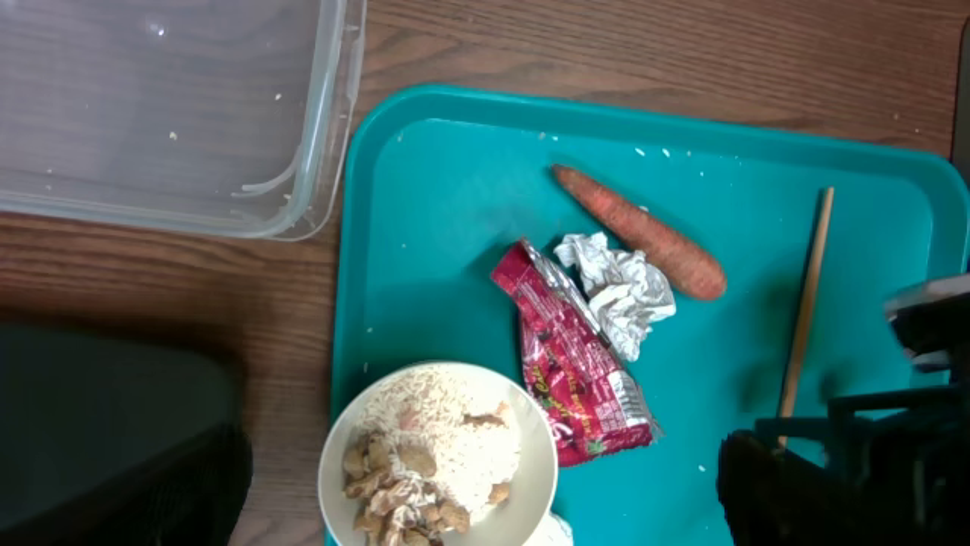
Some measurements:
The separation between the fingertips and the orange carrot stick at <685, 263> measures 220 millimetres.
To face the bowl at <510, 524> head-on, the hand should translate 13 millimetres right and 165 millimetres down.
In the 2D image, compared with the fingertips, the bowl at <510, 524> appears lower.
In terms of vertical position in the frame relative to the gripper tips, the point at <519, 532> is further down.
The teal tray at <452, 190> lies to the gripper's left.
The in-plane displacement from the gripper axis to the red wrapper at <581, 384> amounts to 52 millimetres right and 99 millimetres down.
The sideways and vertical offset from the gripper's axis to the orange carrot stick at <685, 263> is 113 millimetres right and 44 millimetres down.
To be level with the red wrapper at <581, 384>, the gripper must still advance 144 millimetres.
